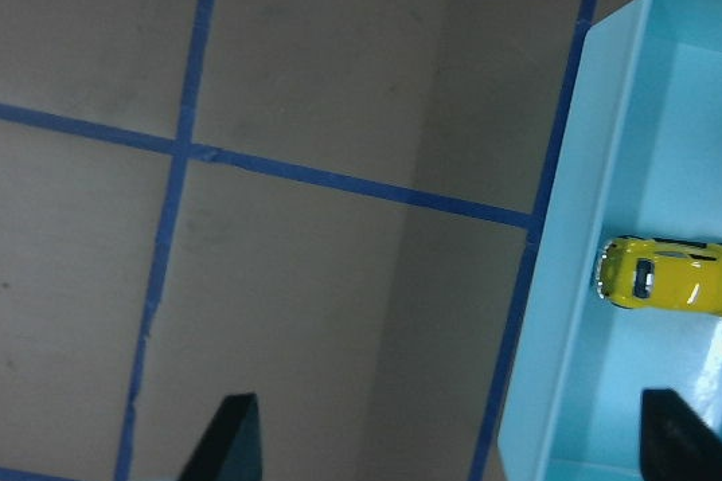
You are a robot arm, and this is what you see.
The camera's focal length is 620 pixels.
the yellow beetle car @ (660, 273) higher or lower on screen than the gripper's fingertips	higher
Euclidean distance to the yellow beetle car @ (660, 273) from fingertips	28.1 cm
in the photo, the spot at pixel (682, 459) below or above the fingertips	below
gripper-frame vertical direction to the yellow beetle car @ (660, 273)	down
